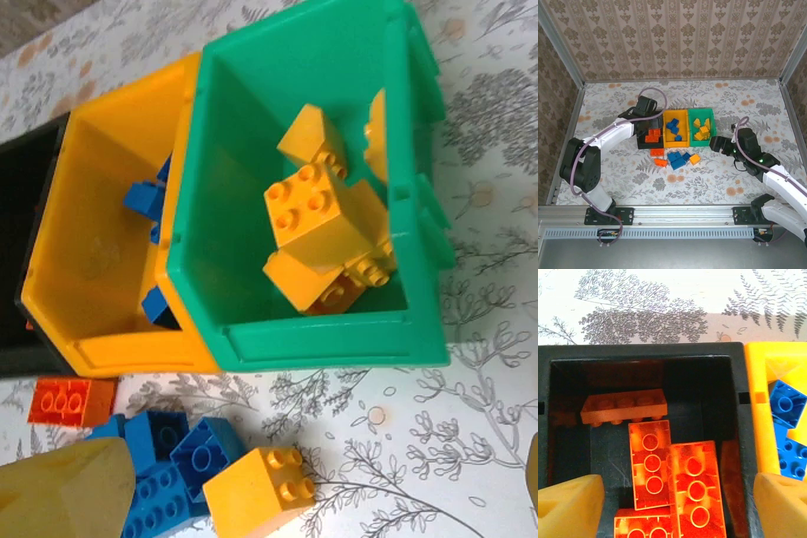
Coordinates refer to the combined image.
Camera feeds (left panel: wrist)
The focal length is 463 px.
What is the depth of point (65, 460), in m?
0.079
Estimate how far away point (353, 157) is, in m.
0.282
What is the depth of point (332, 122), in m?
0.297
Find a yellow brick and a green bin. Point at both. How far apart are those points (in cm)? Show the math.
Yellow brick: pixel (256, 493), depth ~ 21.4 cm
Green bin: pixel (321, 346), depth ~ 21.4 cm
Difference across the image ~ 7.5 cm
Depth difference = 21.4 - 21.4 = 0.0 cm
Straight-line distance = sqrt(difference across the image**2 + depth difference**2) = sqrt(7.5**2 + 0.0**2) = 7.5 cm
